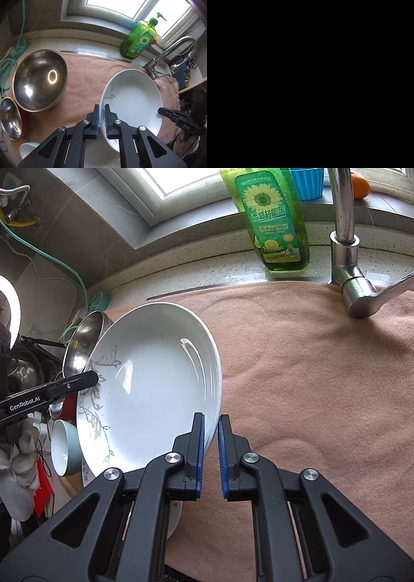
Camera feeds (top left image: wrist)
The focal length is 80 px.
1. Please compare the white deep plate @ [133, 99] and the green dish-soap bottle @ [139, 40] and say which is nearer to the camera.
The white deep plate is closest.
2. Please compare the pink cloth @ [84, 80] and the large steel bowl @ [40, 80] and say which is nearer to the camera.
The large steel bowl is closest.
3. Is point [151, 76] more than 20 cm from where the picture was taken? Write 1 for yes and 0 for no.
1
